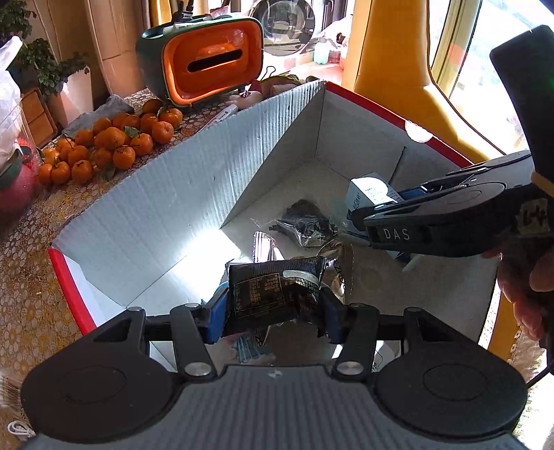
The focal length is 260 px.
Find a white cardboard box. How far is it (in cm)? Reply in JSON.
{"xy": [160, 239], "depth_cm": 19.3}
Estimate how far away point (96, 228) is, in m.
0.138
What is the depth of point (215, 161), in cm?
19.3
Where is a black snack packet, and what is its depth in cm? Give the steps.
Location: (268, 293)
Edge pixels: (271, 260), (276, 323)
Size in the image = sqrt((276 - 271)^2 + (323 - 260)^2) = 63 px
Actual size: about 3.5 cm
Distance from the camera = focal length * actual size / size in the image = 260 * 3.5 / 63 = 14.4 cm
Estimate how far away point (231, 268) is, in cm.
14.6
